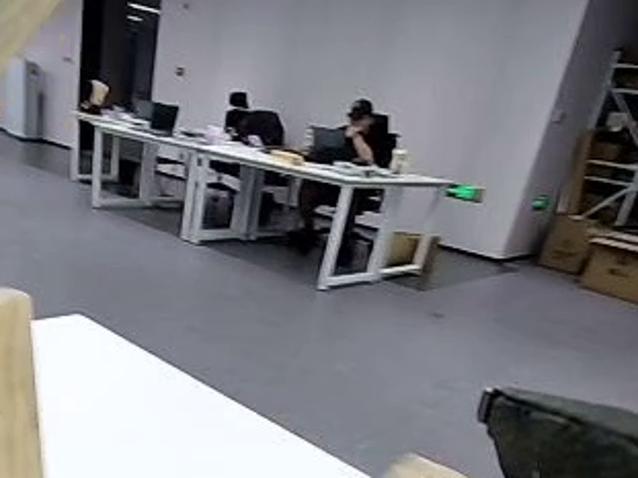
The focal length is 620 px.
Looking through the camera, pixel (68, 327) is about 80.9 centimetres away.
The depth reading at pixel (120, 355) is 75.5 centimetres.
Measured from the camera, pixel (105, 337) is 80.1 centimetres away.
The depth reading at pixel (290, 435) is 64.1 centimetres.
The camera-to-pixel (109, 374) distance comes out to 69.7 centimetres.
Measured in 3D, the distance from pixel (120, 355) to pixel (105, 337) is 5.9 centimetres.
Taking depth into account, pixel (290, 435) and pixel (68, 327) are 36.8 centimetres apart.
